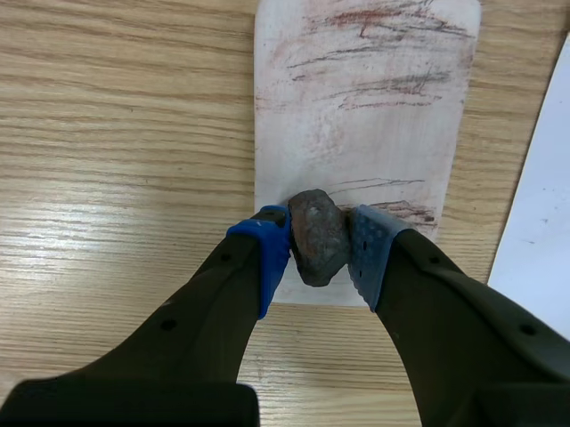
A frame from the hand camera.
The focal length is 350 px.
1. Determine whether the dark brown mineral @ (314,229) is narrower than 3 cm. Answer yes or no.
yes
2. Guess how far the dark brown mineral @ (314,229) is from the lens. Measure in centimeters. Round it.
roughly 12 cm
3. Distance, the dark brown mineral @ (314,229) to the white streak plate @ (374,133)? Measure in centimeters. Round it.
roughly 4 cm
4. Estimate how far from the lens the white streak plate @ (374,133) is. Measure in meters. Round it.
roughly 0.10 m
